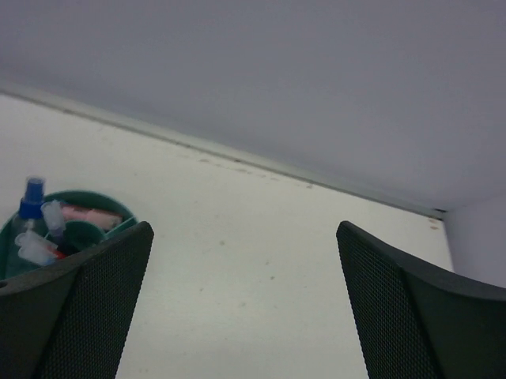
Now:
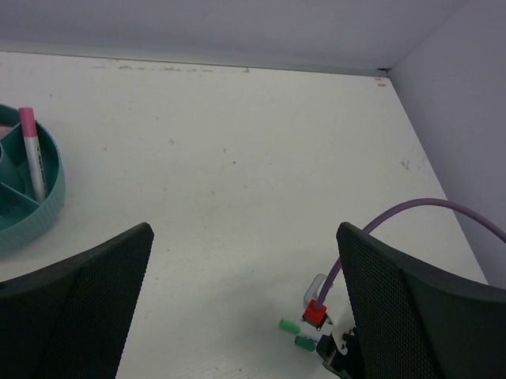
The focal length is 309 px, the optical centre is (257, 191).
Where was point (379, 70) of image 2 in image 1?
[434, 210]
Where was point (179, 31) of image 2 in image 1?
[262, 141]
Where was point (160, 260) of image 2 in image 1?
[174, 365]
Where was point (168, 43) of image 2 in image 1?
[249, 147]
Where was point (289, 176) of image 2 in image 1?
[320, 305]
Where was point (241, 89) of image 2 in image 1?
[300, 204]
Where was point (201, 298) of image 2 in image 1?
out of view
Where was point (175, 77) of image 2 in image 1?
[245, 180]
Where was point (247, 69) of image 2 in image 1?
[311, 185]
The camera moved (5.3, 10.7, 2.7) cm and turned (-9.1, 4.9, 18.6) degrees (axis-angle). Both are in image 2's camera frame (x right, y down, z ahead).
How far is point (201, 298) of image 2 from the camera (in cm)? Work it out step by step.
Match in image 1: out of view, so can't triangulate
Depth by eye ≈ 42.5 cm
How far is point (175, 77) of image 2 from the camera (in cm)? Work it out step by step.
Match in image 1: (245, 180)
Lens distortion: small
With the camera's turn undone = (245, 180) rotated by (9.1, -4.9, -18.6) degrees = (207, 140)
Parallax in y = 140 - 77 = 63 px
Pixels from centre = 140 - 191 = -51 px
Depth = (focal length * move down - pixels from centre * move ahead) / parallax = (309 * 10.7 - (-51) * 2.7) / 63 = (3306.3 - (-137.7)) / 63 = 3444 / 63 = 54.7 cm
